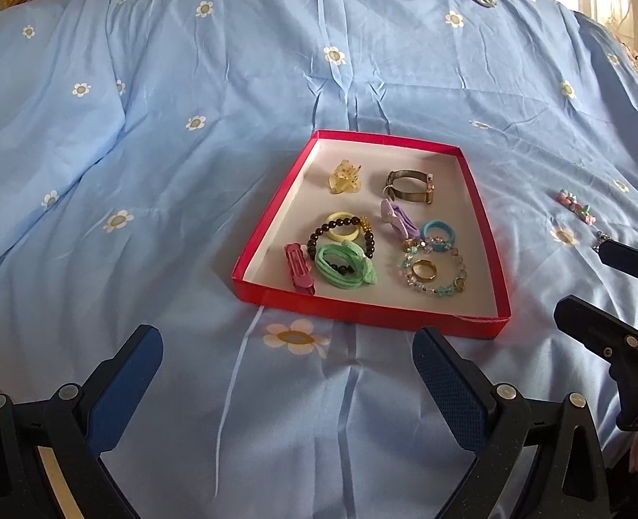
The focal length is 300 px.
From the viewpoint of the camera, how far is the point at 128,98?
56.6 cm

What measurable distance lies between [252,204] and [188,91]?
0.46m

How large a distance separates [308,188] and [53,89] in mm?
688

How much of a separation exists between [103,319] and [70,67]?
706mm

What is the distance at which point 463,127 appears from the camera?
0.46 meters

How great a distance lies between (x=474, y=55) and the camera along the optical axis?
0.49 m

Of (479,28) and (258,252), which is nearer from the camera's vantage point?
(258,252)

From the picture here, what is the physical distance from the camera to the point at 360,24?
49.4 cm

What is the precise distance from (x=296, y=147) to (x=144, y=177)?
0.871 feet

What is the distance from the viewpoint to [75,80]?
0.45 m

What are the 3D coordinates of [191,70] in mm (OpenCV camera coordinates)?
(-284, -434, 537)

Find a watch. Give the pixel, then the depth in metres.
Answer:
(410, 185), 0.345 metres

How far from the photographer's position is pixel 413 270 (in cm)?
24.9

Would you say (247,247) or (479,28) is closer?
(247,247)

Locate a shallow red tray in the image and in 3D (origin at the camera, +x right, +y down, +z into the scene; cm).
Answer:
(263, 234), at (-5.0, -2.3, 26.5)

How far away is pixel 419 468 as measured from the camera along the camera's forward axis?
0.442 feet

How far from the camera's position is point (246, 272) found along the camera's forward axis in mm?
236

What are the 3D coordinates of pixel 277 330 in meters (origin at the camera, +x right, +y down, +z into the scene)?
(-0.030, 0.052, 0.212)

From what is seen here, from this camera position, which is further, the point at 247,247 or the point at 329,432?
the point at 247,247

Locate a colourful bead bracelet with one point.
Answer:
(575, 206)
